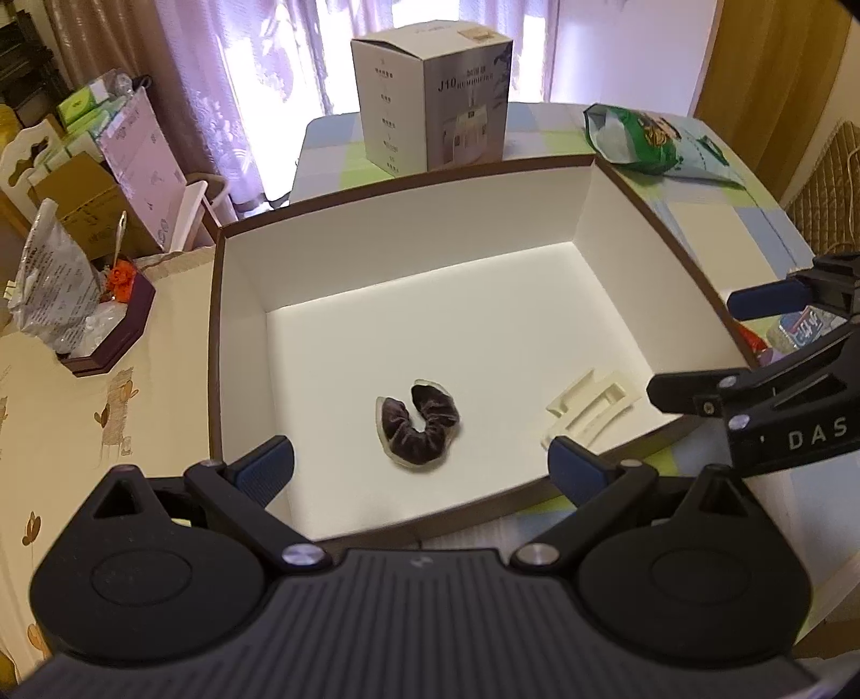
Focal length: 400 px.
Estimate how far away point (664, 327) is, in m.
0.296
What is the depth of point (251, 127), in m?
1.311
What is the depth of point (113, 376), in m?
0.674
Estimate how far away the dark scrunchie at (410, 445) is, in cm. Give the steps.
Actual size ≈ 5.5 cm
Edge pixels: (386, 440), (455, 407)
Apparent size = √((455 − 386)² + (440 − 407)²) = 76 px
Depth = focal length × actual size / apparent size = 400 × 5.5 / 76 = 28.9 cm
